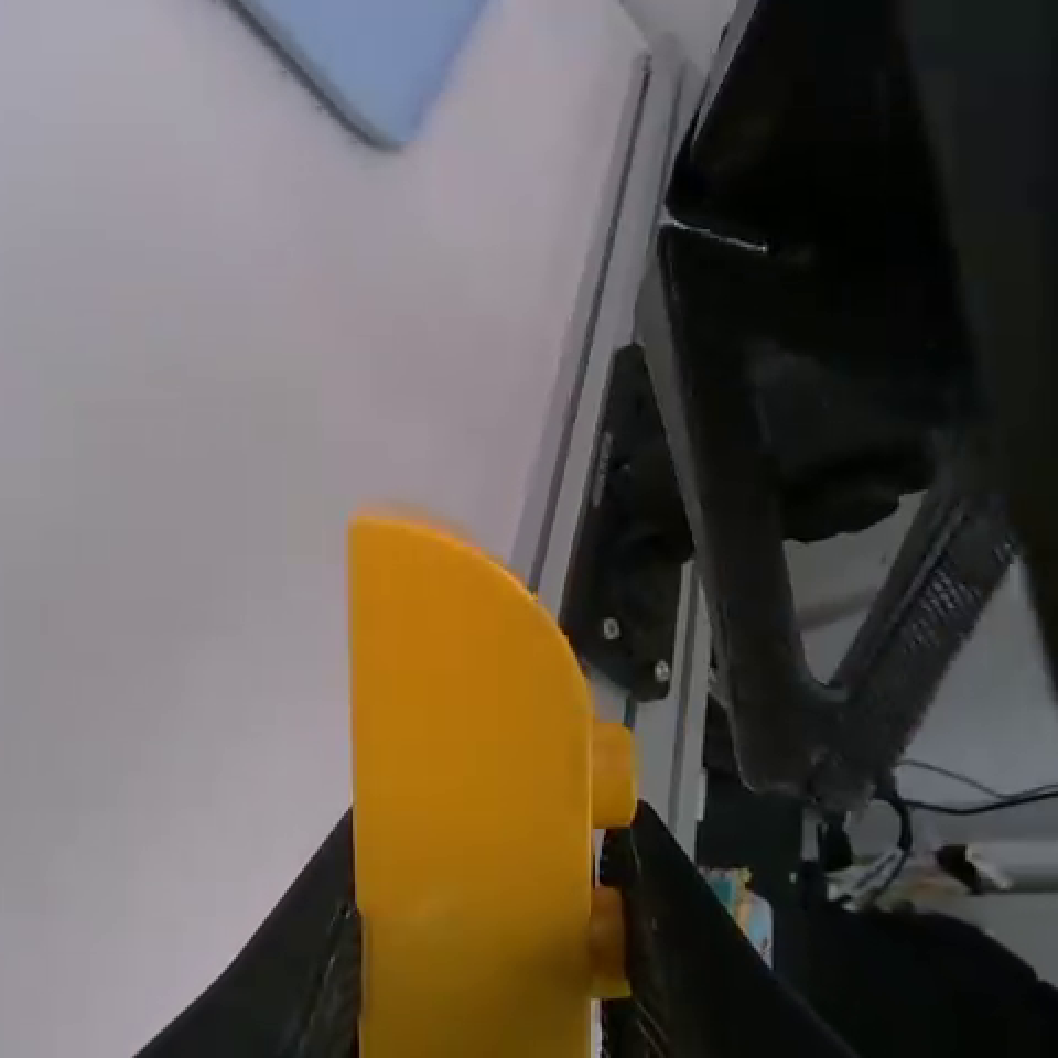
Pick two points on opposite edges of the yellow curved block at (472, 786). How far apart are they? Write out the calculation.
Actual size ≈ 2.3 cm
Edge pixels: (356, 789), (633, 783)
Size in pixels = sqrt((633 - 356)^2 + (789 - 783)^2) = 277 px
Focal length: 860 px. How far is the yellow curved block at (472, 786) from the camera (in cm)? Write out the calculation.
Distance = focal length * actual size / size in pixels = 860 * 2.3 / 277 = 7.1 cm
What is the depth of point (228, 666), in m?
0.30
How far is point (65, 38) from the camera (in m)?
0.33
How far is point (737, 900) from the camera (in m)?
0.46
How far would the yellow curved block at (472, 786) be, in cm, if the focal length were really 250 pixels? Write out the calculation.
Distance = focal length * actual size / size in pixels = 250 * 2.3 / 277 = 2.1 cm
